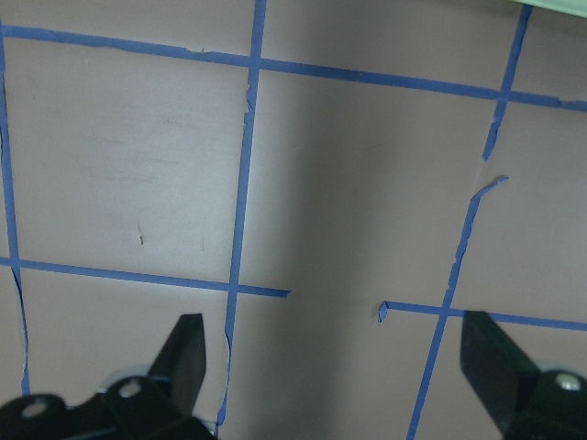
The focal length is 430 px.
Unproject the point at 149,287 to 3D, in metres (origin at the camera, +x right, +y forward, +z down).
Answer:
(-0.168, 0.477, 0.077)

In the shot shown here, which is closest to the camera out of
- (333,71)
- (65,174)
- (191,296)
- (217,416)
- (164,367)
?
(164,367)

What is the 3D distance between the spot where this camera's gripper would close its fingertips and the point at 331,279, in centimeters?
31.7

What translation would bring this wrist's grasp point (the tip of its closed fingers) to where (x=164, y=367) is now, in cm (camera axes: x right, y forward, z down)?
(-4.6, -4.9, 0.0)

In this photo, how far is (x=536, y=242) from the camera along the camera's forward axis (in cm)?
45.9

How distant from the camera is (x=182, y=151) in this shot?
1.401 feet

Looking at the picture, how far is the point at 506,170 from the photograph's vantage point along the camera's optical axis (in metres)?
0.433

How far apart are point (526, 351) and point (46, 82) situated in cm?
59.0

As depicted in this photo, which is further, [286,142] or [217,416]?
[217,416]

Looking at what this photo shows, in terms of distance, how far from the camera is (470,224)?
45.3 cm

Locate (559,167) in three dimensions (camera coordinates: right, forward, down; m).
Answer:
(0.261, 0.432, -0.052)

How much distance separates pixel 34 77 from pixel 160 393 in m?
0.413

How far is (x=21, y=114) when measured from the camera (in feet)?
1.359

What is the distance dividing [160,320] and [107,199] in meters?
0.150

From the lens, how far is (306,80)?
406 mm

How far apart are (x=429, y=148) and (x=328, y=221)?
0.125 meters

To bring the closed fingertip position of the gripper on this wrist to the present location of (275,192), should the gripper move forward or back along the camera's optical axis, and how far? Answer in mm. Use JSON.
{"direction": "forward", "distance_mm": 283}

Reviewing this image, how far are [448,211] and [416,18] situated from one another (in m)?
0.190

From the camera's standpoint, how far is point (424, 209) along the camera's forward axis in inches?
17.62

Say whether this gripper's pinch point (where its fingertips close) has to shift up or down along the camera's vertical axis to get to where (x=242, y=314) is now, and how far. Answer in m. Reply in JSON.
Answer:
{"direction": "down", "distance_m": 0.071}

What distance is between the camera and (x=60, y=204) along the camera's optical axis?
1.459 ft

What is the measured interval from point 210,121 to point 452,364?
39.1 cm

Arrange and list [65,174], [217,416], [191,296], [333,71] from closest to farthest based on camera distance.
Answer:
[333,71]
[65,174]
[191,296]
[217,416]

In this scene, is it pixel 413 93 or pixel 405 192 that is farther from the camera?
pixel 405 192

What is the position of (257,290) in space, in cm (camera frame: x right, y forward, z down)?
(-4.9, 47.9, 8.0)

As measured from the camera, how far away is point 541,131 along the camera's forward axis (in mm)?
421

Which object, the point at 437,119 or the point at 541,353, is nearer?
the point at 437,119
